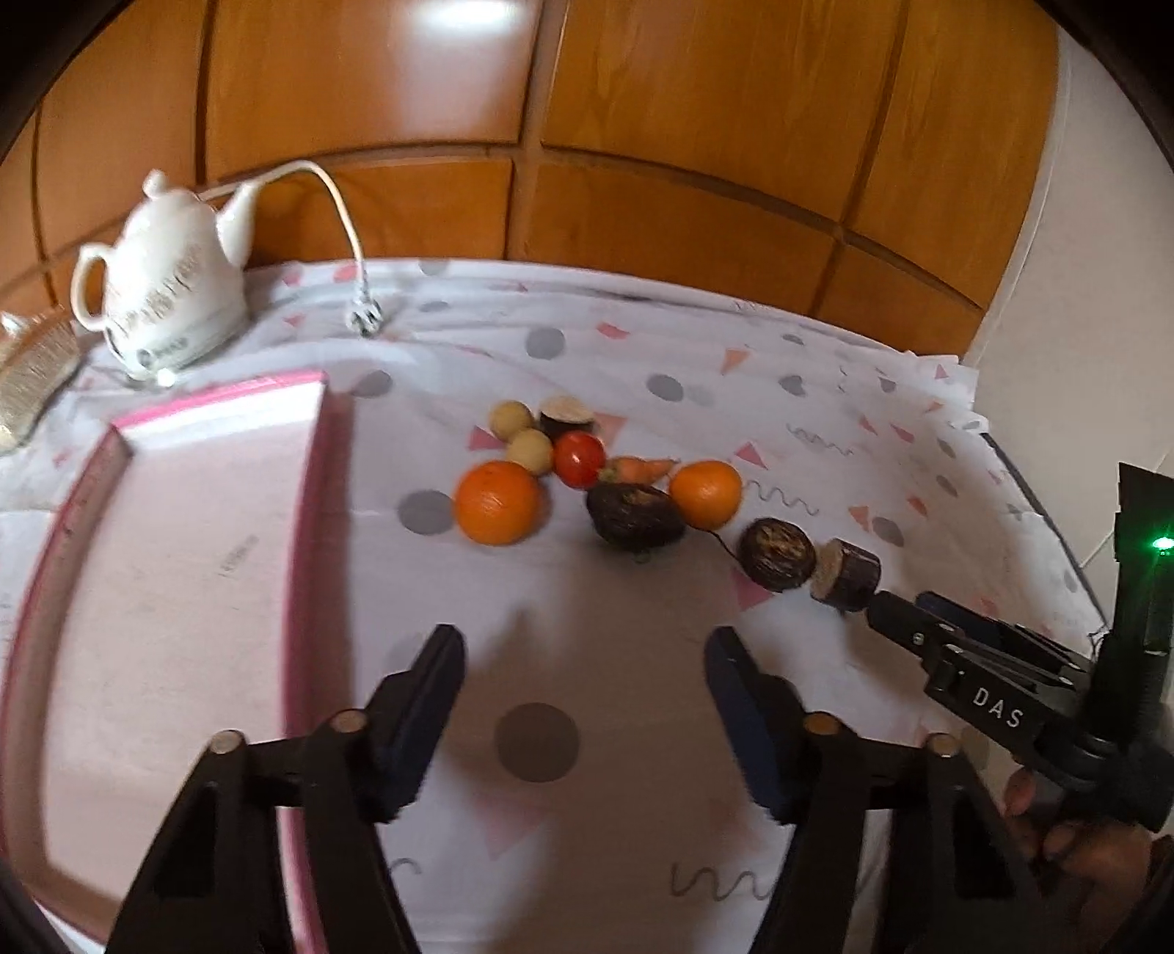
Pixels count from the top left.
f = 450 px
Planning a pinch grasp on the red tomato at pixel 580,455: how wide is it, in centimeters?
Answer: 2.7 cm
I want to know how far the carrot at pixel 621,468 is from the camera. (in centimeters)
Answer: 23.4 cm
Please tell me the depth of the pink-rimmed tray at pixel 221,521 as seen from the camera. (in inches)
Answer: 7.0 in
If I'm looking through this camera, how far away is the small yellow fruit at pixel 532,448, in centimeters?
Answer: 23.2 cm
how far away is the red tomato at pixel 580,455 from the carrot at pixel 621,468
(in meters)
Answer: 0.022 m
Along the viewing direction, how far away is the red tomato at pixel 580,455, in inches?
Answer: 9.2 in
